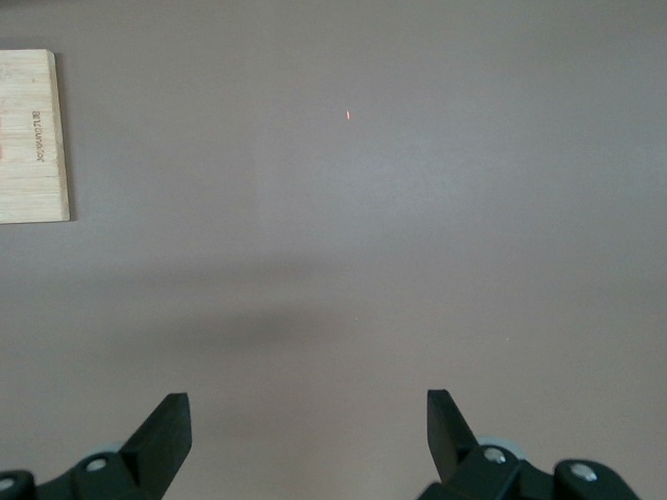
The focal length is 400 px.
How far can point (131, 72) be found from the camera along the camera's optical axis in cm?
56.9

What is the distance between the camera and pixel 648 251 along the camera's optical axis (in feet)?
1.98

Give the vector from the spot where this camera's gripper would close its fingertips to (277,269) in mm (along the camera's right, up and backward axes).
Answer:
(-76, 34, -437)

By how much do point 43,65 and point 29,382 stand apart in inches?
18.48

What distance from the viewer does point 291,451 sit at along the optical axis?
0.63 m

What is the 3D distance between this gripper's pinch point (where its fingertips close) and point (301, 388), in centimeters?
48.2

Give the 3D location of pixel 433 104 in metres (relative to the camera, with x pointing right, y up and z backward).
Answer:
(0.139, 0.212, -0.578)

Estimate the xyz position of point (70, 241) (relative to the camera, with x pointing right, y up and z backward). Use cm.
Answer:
(-39.4, 1.6, -59.3)

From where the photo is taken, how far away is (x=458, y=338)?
24.18 inches

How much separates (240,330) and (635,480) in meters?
0.67

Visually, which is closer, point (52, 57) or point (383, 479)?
point (52, 57)

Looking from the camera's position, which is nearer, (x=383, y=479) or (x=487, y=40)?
(x=487, y=40)

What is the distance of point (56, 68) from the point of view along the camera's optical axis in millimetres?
567

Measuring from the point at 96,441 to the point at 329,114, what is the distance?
2.026 feet

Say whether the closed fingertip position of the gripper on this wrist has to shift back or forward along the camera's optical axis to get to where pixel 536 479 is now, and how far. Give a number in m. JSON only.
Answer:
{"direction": "back", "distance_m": 0.062}

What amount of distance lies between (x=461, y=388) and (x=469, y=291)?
0.501 feet

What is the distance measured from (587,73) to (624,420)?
1.754ft

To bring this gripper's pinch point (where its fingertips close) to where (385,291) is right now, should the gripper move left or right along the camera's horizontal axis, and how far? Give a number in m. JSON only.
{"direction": "right", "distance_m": 0.084}

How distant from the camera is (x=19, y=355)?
24.03 inches

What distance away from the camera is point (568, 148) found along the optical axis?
0.59 metres

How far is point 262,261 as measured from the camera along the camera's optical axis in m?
0.60

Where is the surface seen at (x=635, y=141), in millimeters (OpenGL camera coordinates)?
(439, 162, -586)

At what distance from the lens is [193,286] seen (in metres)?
0.60

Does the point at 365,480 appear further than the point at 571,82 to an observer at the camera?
Yes

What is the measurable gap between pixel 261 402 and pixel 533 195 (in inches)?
20.35
